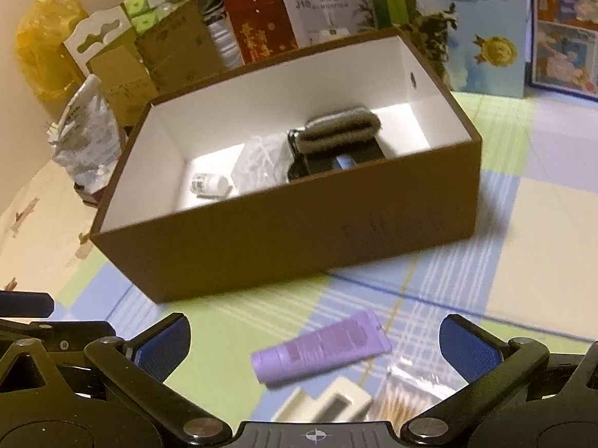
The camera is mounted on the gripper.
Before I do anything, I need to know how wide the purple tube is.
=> 3.6 centimeters.
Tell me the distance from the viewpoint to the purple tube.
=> 29.1 centimeters.
